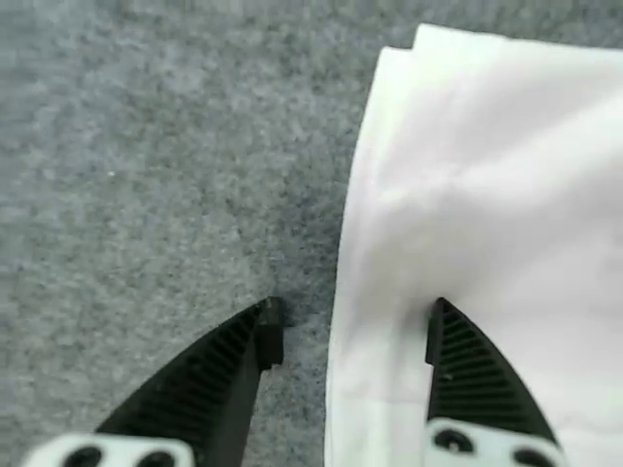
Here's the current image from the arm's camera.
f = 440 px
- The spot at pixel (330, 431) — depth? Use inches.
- Around 5.3 inches.
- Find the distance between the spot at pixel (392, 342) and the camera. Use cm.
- Depth: 12.2 centimetres.
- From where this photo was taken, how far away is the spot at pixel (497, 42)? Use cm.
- The spot at pixel (497, 42) sits about 9.4 centimetres away.
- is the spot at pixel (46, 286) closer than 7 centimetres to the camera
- No
